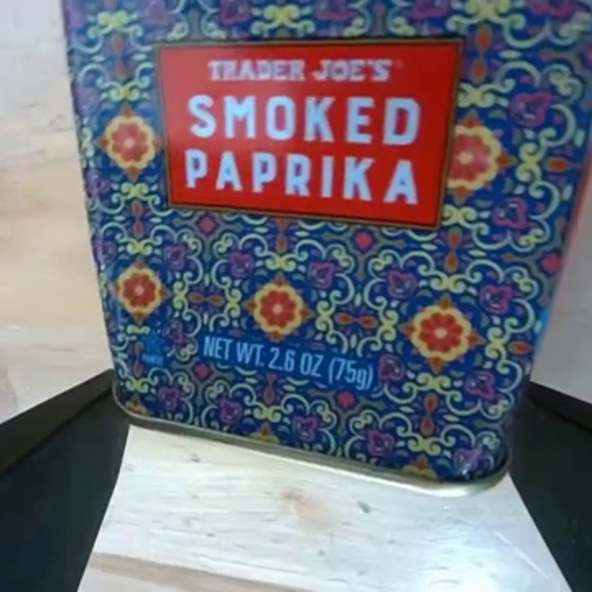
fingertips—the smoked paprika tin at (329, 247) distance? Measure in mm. around 45 mm
